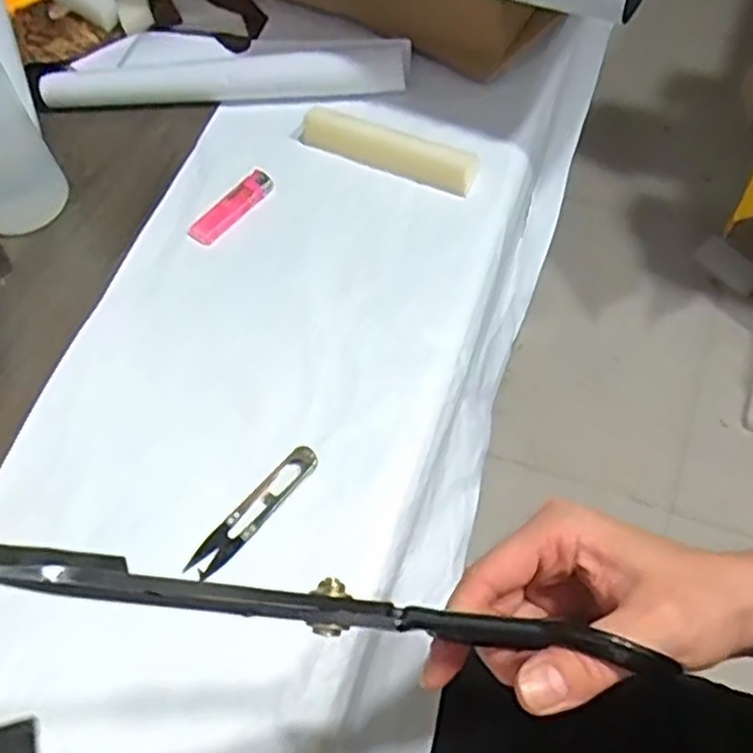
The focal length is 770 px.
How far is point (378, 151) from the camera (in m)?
0.604
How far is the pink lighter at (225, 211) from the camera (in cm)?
61.4
